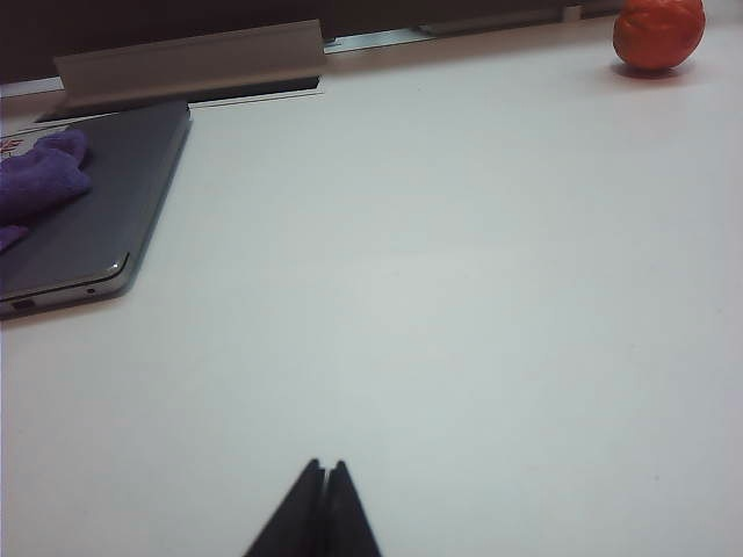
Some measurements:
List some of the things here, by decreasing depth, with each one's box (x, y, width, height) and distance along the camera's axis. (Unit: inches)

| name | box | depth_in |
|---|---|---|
| red-orange ball | [613, 0, 93, 71] | 19.2 |
| purple cloth | [0, 130, 91, 122] | 16.2 |
| dark gray laptop | [0, 101, 190, 218] | 14.3 |

